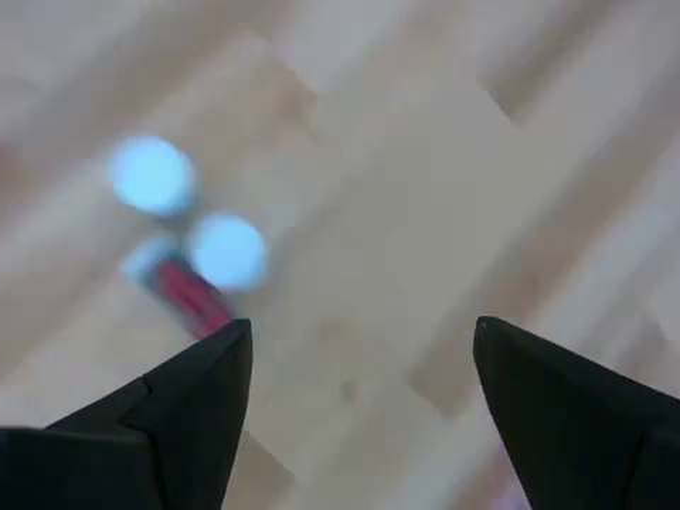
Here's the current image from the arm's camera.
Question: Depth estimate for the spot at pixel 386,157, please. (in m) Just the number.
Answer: 0.249

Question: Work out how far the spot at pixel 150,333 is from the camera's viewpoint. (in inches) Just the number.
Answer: 8.4

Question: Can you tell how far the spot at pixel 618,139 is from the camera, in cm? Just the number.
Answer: 29.1

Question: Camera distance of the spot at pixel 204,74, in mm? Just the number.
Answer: 226

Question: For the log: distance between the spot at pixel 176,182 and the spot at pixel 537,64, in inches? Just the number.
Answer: 9.0

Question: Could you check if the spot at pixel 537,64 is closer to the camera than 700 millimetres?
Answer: yes

